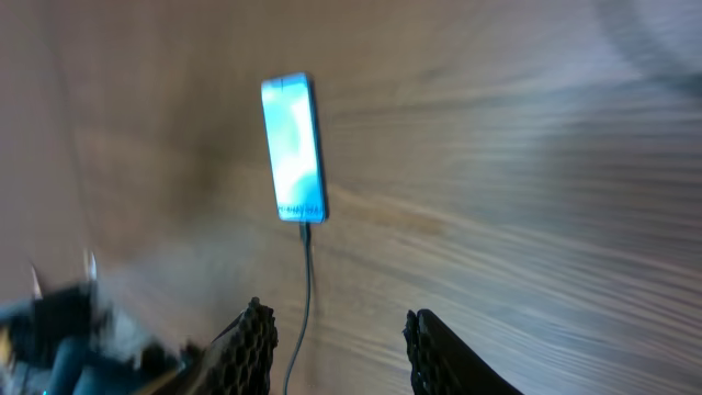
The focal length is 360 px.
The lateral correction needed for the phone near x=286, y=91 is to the left.
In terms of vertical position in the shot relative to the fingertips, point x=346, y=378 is further down.
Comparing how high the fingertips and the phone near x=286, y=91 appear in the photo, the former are lower.
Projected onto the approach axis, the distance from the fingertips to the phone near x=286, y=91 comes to 0.323 m.
